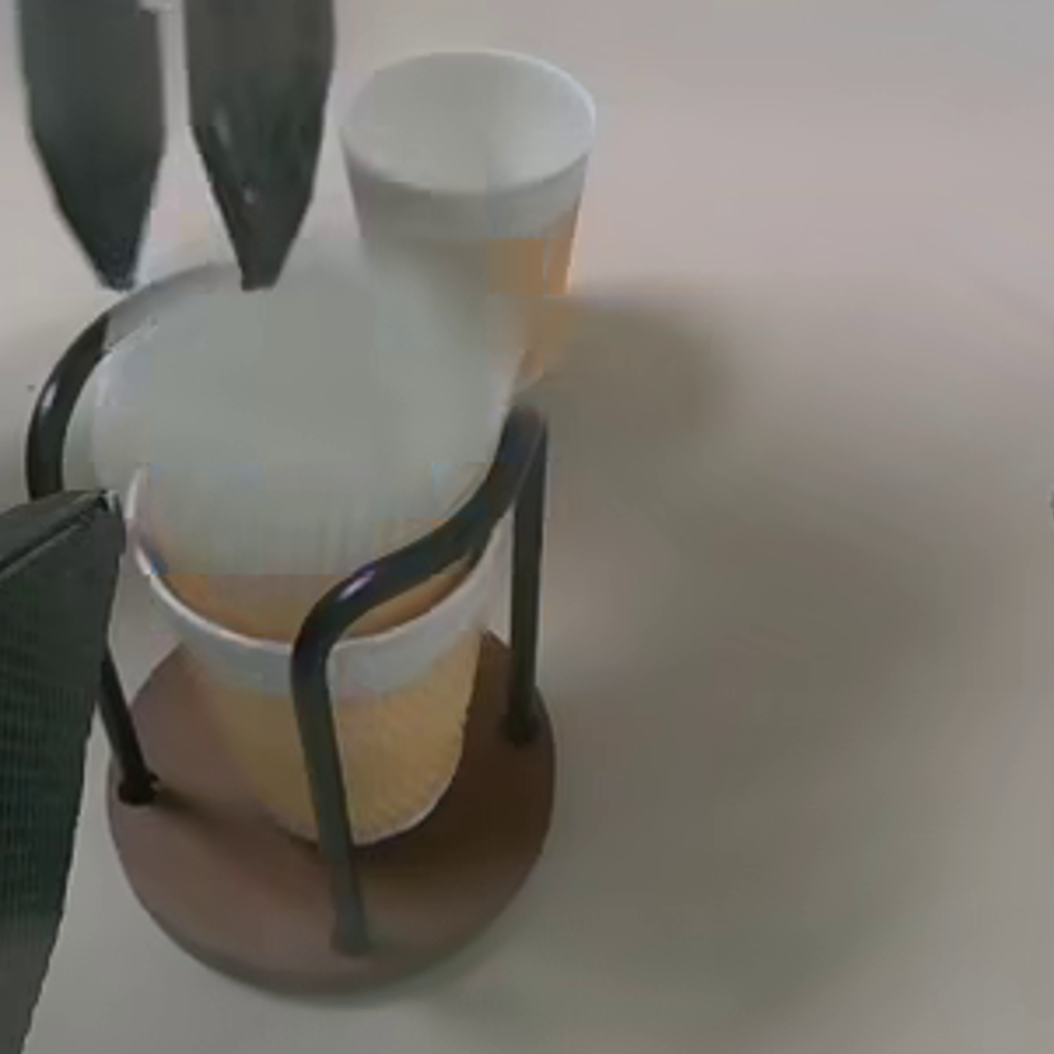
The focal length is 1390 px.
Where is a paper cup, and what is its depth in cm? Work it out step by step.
Location: (467, 141)
Edge pixels: (353, 191), (575, 225)
Apparent size = sqrt((575 - 353)^2 + (225 - 191)^2) = 225 px
True size: about 6.3 cm
Depth = focal length * true size / apparent size = 1390 * 6.3 / 225 = 38.9 cm
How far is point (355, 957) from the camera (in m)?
0.275
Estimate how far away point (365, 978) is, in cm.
27.3
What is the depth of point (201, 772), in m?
0.302
